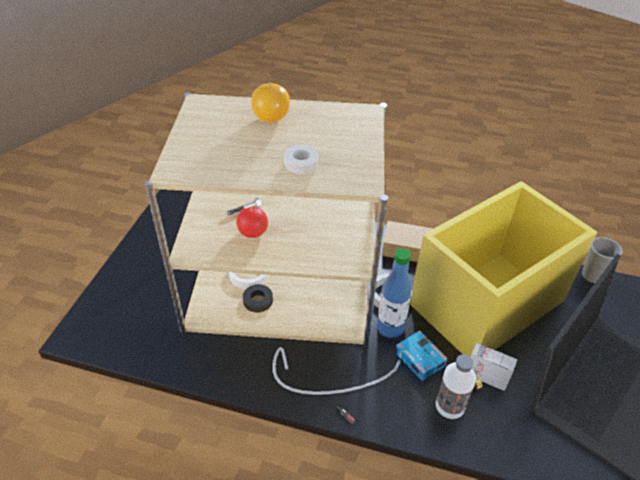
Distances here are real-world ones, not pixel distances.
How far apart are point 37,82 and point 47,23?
28.0 centimetres

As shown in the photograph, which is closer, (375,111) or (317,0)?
(375,111)

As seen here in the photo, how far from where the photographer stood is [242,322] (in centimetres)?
129.5

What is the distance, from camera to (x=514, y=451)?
3.638ft

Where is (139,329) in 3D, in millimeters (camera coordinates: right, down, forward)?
(-393, 195, 1291)

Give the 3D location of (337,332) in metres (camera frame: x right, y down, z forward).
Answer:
(0.038, 0.200, 1.281)

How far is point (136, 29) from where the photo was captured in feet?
10.182

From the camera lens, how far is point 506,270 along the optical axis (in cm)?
143.3

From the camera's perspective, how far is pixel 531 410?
45.64 inches

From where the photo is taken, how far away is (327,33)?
3852 mm

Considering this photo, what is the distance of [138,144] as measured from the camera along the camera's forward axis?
9.665ft

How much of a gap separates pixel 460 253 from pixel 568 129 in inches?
83.87

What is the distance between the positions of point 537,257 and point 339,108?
1.918 feet

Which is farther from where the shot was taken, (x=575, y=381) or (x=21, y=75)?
(x=21, y=75)

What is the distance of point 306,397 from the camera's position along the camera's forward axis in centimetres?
118.1

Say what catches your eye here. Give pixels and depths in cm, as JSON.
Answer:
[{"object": "box", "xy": [421, 355], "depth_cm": 122.4}]

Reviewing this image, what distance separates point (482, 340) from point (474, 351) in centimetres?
2.8
